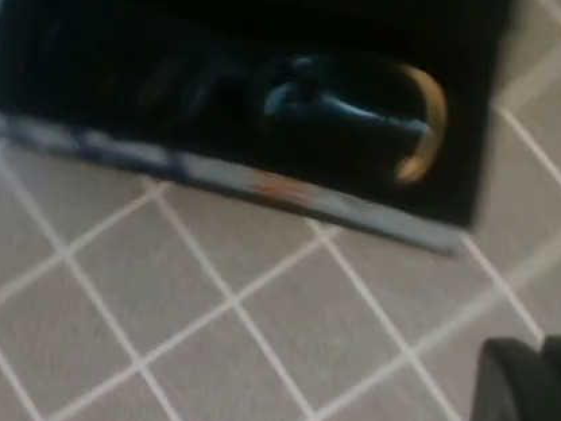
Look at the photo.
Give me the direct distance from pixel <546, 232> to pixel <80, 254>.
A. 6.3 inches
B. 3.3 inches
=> A
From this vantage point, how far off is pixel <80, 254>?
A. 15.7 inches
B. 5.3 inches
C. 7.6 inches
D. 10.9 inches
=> D
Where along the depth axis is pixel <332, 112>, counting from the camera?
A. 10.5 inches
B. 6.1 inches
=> A
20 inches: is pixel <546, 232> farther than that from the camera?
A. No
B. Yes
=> A
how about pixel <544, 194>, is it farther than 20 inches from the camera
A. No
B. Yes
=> A
